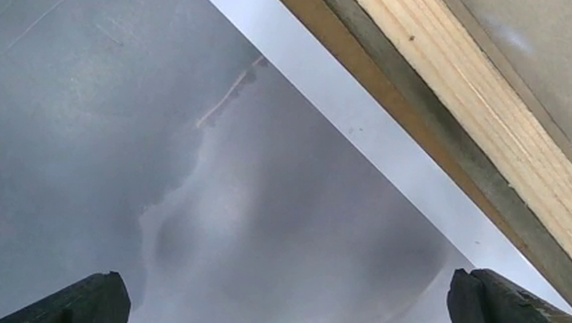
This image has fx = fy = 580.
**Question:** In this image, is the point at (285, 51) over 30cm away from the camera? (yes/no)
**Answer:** no

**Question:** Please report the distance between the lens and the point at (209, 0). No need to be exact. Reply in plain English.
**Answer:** Judging by eye, the point at (209, 0) is 15cm from the camera.

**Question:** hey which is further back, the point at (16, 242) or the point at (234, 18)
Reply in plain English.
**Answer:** In this photo, of the point at (16, 242) and the point at (234, 18), the more distant one is the point at (16, 242).

